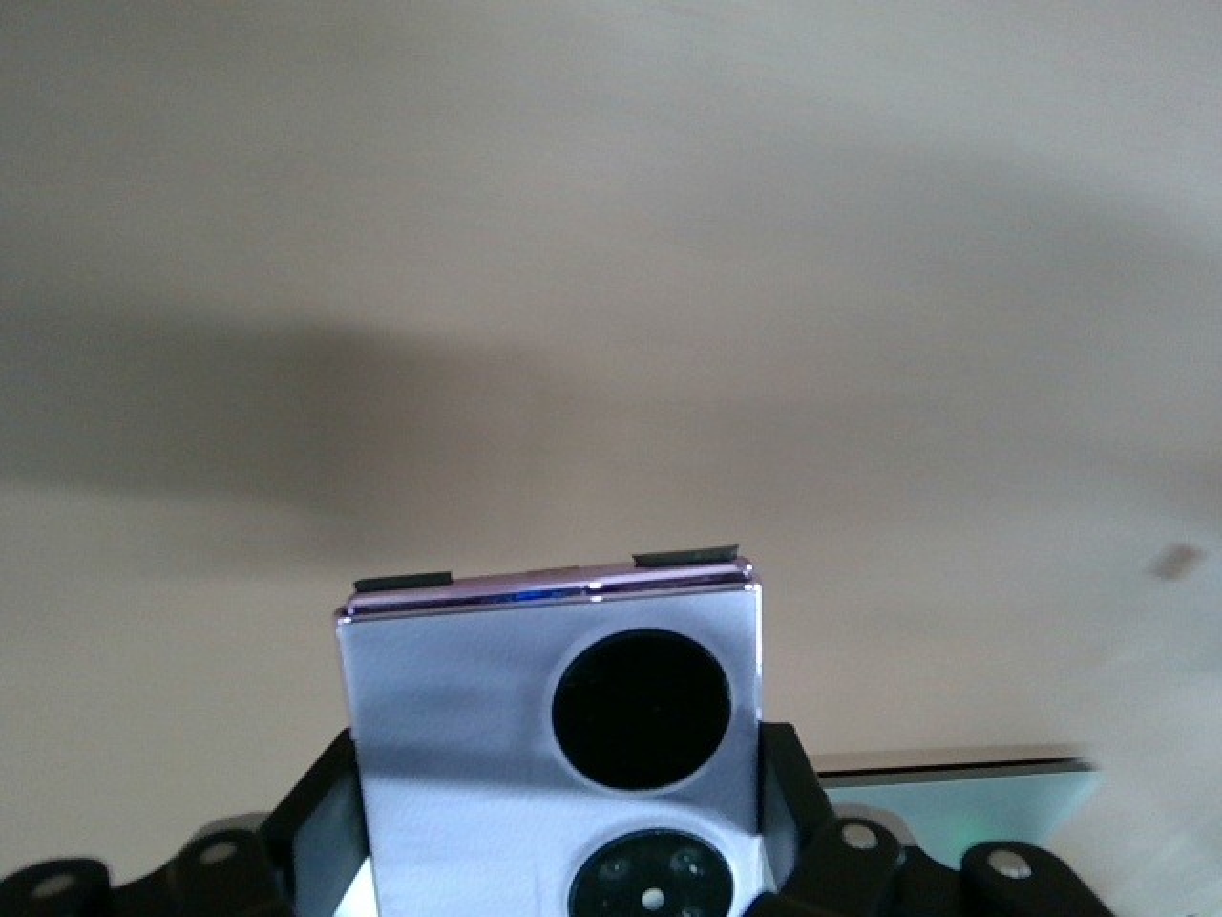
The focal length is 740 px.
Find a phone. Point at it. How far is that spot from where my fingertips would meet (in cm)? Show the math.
Where the fingertips would meet: at (570, 746), depth ≈ 16.4 cm
Phone: at (558, 721), depth ≈ 13.2 cm
Forward = object depth - fingertip depth = 13.2 - 16.4 = -3.2 cm
Right of the fingertips ≈ 0.0 cm
Down from the fingertips ≈ -1.7 cm
Total distance = √(forward² + right² + down²) = √((-3.2)² + 0.0² + (-1.7)²) = 3.6 cm
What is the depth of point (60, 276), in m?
0.206
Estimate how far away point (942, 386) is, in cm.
30.8
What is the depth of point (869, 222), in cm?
26.0
